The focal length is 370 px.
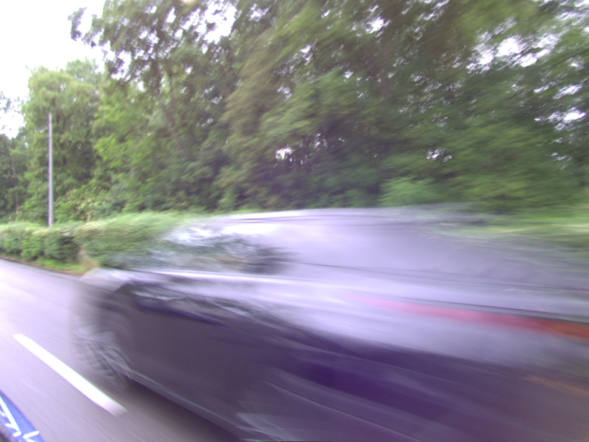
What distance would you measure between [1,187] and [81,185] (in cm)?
2205

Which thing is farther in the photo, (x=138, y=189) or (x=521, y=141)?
(x=138, y=189)

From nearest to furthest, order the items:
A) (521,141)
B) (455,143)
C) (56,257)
1. (521,141)
2. (455,143)
3. (56,257)

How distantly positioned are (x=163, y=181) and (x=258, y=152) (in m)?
12.2

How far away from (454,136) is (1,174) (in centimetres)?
5239

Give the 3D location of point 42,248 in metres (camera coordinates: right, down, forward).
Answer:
(-10.30, 1.10, 14.94)

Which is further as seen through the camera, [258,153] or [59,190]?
[59,190]

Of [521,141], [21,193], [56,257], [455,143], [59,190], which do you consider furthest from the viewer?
[21,193]

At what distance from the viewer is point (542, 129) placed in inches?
563

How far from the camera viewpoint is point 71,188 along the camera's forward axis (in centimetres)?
3284

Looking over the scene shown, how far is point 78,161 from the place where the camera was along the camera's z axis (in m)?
35.1

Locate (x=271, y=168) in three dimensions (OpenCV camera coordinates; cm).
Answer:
(-100, -225, 1621)

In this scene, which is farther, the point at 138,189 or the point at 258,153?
the point at 138,189

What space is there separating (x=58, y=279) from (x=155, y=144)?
1508 cm

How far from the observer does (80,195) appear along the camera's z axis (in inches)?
1203

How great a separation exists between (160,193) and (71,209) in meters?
13.1

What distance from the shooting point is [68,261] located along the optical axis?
1425cm

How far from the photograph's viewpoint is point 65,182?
107 feet

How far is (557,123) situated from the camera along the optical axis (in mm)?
14608

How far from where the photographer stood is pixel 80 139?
33561mm

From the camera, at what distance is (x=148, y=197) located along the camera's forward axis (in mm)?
21199

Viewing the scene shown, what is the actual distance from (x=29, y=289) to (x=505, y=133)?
14697 millimetres

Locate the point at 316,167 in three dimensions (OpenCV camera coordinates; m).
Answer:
(1.07, -2.54, 17.80)
